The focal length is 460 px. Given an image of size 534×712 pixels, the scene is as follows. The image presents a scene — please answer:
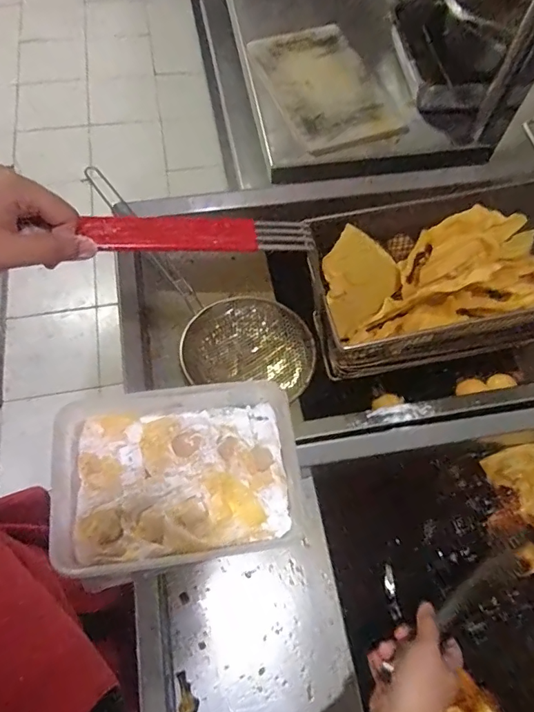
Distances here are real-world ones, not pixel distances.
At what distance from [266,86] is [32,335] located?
110.7 cm

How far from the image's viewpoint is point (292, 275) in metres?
0.85

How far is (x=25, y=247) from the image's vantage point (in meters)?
0.31

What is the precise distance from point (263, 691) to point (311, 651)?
2.59 inches

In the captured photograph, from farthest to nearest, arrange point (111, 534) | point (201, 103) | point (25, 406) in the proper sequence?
point (201, 103), point (25, 406), point (111, 534)

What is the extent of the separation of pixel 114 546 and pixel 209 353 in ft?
0.97

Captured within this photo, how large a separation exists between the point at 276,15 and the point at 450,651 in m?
1.28

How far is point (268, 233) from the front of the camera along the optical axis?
394 millimetres

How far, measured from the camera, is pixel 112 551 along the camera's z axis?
1.514 ft

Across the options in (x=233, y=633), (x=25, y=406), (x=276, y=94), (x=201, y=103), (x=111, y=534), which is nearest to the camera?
(x=111, y=534)

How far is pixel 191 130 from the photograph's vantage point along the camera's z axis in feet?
6.64

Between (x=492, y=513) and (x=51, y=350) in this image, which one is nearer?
(x=492, y=513)

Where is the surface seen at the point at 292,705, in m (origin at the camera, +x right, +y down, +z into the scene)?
(0.028, 0.381, 0.504)

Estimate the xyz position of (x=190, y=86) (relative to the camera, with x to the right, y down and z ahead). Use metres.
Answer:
(-0.325, -1.139, 1.955)

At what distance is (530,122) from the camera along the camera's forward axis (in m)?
0.61

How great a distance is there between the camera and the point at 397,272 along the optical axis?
1.881 ft

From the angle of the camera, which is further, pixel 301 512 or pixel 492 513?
pixel 492 513

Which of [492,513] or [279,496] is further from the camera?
[492,513]

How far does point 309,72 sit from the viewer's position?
2.818 ft

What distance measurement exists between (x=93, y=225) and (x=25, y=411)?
1269 mm

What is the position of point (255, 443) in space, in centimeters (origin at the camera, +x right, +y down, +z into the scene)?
(-1.3, 9.9, 52.0)

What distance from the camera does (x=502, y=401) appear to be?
584 millimetres

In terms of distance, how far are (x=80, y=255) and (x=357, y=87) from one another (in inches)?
28.37
